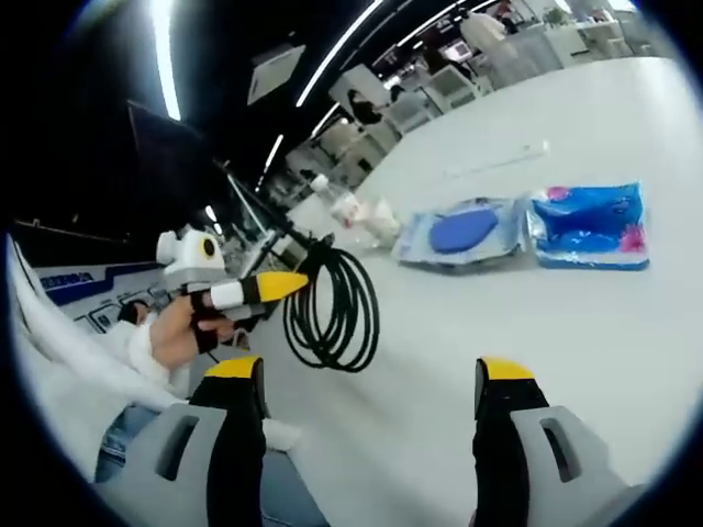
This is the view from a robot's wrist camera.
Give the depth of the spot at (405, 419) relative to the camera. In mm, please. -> I'd say 178 mm.
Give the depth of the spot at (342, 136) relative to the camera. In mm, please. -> I'd say 4689 mm.
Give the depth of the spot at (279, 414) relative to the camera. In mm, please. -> I'd say 304 mm.
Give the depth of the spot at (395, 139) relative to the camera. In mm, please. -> I'd say 3402 mm.
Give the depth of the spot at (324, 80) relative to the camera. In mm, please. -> I'd say 4096 mm.
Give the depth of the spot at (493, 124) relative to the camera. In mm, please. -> I'd say 456 mm.
